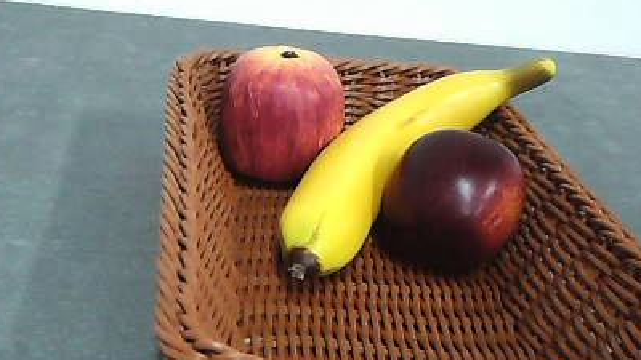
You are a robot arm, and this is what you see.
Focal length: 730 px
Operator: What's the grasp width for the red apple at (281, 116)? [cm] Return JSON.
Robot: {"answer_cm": 6.6}
